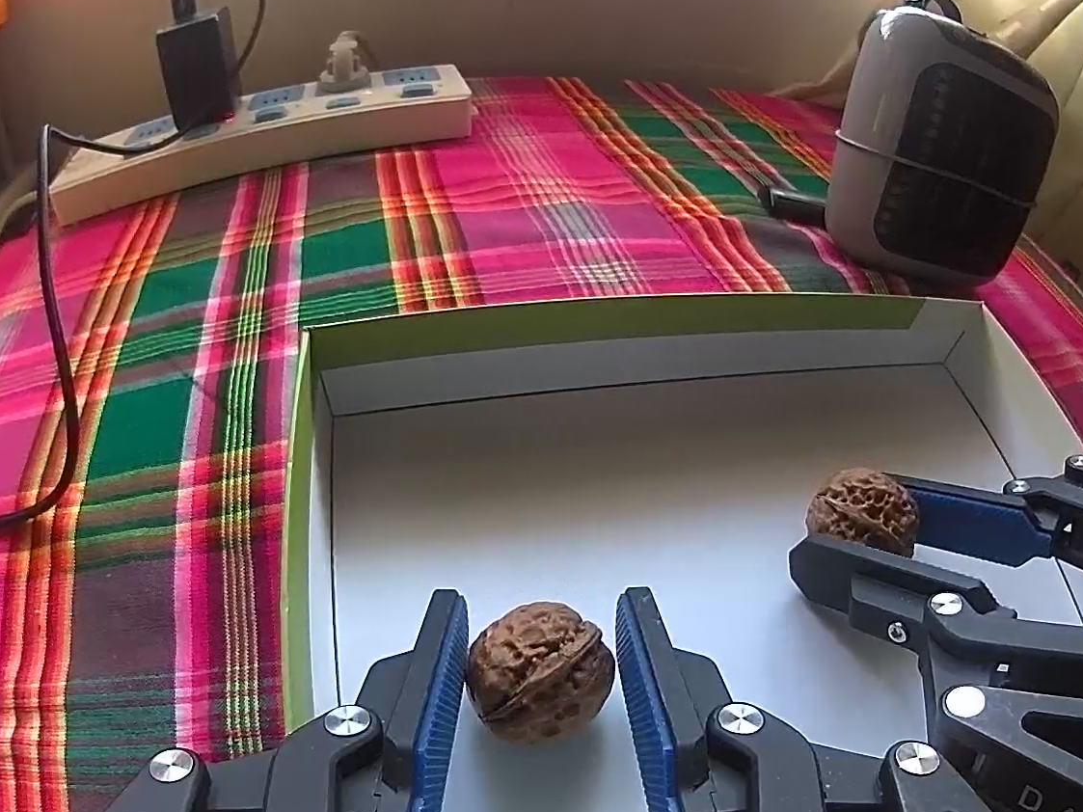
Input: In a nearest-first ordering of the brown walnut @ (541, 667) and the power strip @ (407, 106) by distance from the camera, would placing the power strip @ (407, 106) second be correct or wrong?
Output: correct
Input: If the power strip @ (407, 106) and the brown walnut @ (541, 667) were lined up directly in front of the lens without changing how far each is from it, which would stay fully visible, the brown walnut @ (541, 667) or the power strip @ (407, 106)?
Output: the brown walnut
